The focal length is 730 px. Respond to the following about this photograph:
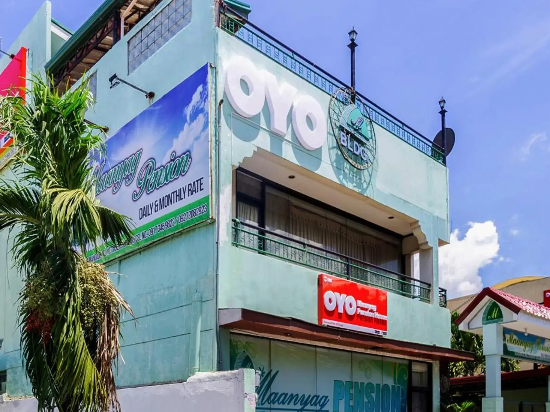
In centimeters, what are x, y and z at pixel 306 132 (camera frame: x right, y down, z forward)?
(64, -151, 1519)

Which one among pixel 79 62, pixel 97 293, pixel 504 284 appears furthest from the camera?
pixel 504 284

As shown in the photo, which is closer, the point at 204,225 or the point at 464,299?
the point at 204,225

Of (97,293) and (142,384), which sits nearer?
(97,293)

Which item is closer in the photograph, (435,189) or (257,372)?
(257,372)

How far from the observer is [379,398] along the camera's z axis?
53.8ft

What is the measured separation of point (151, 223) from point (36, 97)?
18.5ft

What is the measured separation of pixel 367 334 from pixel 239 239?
3.92 meters

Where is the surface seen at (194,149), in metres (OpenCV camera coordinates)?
(-1.46, -1.02, 13.37)

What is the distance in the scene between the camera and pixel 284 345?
45.9 ft

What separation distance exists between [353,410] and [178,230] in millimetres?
5570

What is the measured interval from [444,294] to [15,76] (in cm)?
1346

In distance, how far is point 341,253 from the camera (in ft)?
58.0

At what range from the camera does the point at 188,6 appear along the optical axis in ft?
48.1

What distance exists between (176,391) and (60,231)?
4484 mm

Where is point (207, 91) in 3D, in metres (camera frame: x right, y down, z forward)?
(-1.22, -2.07, 13.30)

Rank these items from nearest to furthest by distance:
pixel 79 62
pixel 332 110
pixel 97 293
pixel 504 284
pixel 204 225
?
pixel 97 293
pixel 204 225
pixel 332 110
pixel 79 62
pixel 504 284

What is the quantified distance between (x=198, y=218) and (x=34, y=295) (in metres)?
4.79

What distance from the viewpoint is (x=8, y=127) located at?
29.3ft

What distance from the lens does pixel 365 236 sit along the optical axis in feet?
61.3

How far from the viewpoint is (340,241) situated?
17.8 metres

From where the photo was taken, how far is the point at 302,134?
49.4 ft

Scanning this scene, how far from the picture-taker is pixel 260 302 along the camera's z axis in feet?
43.4
